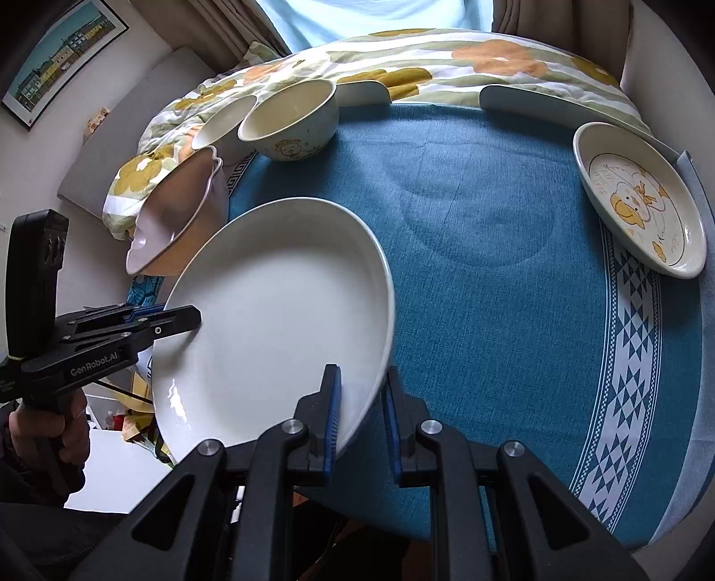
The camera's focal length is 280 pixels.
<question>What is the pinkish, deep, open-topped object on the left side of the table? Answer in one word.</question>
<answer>Bowl</answer>
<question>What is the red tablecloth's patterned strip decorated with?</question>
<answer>The tablecloth is blue, not red, and its pale strip has a pattern of dark triangles.</answer>
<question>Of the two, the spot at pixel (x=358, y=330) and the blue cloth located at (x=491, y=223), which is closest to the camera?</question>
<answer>spot at pixel (x=358, y=330)</answer>
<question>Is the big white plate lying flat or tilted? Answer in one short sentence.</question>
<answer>The big white plate is tilted up on its edge.</answer>
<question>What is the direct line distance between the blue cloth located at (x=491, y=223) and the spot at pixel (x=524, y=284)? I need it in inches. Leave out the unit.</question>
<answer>2.0</answer>
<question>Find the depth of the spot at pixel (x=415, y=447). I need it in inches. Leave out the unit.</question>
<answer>2.8</answer>
